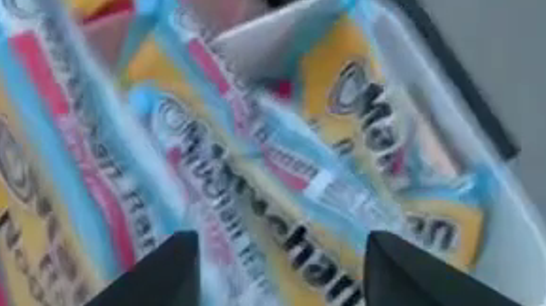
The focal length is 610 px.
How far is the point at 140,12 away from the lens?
20.0 cm

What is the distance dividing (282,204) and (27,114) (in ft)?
0.263

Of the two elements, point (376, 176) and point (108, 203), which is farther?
point (376, 176)

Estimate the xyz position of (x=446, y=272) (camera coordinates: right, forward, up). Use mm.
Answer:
(24, 89, -17)

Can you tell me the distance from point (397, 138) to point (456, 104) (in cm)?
3.1

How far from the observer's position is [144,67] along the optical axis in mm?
198

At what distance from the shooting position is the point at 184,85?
7.57 inches

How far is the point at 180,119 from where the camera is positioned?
0.595 ft

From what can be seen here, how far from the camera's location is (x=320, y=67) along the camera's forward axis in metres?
0.235

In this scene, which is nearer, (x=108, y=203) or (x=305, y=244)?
(x=108, y=203)

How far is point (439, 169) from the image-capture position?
22.9cm

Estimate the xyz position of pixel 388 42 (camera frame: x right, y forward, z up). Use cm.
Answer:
(4.2, 23.3, 4.1)

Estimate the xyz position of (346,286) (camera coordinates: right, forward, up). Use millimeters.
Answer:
(22, 186, -40)

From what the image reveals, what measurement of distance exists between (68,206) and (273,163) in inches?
2.92

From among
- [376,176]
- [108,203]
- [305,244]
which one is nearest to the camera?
[108,203]

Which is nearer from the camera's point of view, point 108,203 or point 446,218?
point 108,203

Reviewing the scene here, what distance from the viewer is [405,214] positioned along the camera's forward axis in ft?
0.696

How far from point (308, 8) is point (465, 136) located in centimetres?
7.6

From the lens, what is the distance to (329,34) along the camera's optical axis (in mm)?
238

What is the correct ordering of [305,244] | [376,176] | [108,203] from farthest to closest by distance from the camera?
1. [376,176]
2. [305,244]
3. [108,203]

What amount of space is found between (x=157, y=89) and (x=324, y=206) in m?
0.063

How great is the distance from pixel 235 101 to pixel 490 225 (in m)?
0.105

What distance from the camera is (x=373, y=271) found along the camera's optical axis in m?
0.101
